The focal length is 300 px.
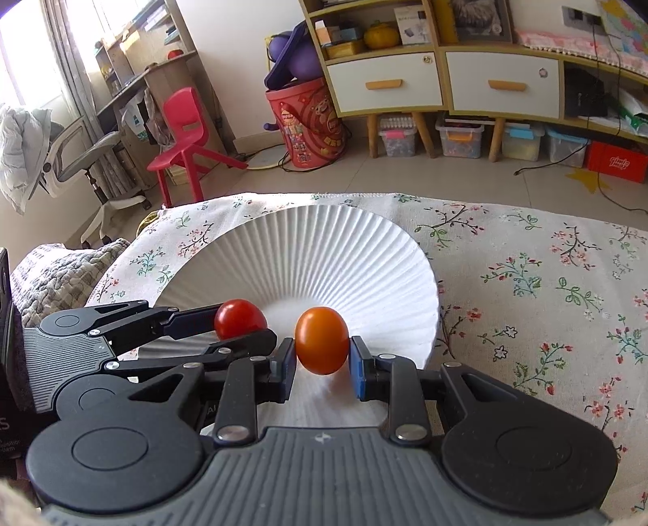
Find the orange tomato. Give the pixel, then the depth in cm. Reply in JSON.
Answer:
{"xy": [322, 337], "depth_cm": 13.5}

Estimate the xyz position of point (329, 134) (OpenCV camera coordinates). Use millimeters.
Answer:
(31, -539, 1068)

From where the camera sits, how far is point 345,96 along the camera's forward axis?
2.888 feet

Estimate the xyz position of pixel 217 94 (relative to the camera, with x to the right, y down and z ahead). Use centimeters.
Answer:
(-55.5, -96.9, 133.0)

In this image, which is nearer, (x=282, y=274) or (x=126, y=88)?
(x=282, y=274)

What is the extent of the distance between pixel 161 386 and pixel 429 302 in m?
0.134

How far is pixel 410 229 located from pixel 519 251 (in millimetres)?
99

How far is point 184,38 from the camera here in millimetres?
1091

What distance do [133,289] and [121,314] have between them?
0.176m

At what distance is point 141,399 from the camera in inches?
2.63

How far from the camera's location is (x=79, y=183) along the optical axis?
4.233 ft

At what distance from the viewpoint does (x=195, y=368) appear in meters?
0.085

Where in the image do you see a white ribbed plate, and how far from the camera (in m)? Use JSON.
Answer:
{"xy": [324, 230], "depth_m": 0.238}

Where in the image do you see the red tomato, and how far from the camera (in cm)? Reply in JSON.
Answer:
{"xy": [239, 316], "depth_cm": 18.3}

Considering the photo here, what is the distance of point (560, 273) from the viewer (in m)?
0.183

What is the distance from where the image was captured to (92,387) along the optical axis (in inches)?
3.90

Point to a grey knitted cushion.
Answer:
(53, 274)

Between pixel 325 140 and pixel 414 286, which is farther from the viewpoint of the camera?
pixel 325 140

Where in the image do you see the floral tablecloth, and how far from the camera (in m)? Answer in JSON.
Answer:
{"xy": [547, 283], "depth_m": 0.182}

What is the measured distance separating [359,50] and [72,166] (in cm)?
145.8

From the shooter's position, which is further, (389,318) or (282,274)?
(282,274)

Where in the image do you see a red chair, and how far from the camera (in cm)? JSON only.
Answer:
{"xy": [182, 138], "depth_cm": 124.0}

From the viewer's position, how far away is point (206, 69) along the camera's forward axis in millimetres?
1224
